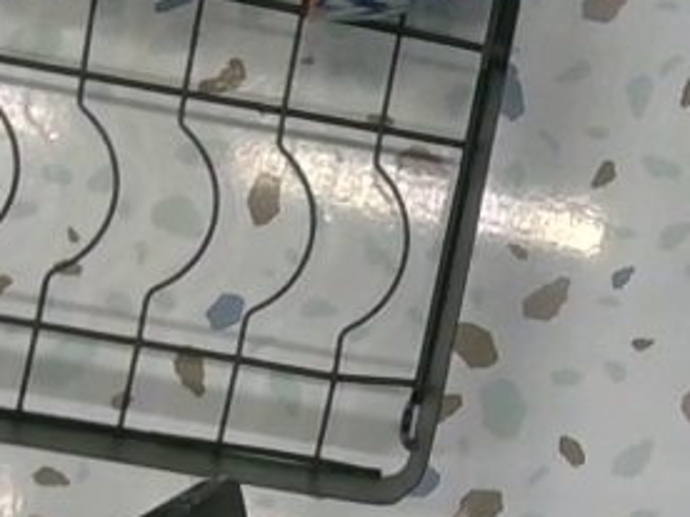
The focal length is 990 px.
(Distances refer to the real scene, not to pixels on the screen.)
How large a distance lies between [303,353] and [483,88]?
0.396 ft

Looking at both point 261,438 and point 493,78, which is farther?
point 261,438

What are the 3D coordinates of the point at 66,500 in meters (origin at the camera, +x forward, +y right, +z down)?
(0.385, -0.106, 0.093)

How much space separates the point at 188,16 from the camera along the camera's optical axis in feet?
1.292

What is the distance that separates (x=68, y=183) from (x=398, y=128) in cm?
12.5

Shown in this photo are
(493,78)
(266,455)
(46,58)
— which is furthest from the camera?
(46,58)

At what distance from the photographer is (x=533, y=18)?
0.391 m

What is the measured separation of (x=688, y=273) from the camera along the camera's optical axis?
38.3 cm

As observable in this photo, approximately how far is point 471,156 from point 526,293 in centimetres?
6.2

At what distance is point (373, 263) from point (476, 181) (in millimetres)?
62

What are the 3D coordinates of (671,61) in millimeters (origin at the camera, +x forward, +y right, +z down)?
(388, 129, -79)

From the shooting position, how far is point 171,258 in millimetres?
389

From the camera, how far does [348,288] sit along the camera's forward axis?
0.386m

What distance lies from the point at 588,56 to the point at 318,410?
175 millimetres

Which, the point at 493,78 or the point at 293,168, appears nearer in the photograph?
the point at 493,78

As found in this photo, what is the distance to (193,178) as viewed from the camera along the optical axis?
39.0 cm

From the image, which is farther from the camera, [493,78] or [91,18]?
[91,18]

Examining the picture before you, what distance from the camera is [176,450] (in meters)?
0.356

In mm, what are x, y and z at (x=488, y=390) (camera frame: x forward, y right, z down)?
(383, 57, 52)

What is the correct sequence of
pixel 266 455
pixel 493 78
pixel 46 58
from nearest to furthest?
pixel 493 78, pixel 266 455, pixel 46 58

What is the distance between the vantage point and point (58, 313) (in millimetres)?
389

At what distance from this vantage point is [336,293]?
38.6cm
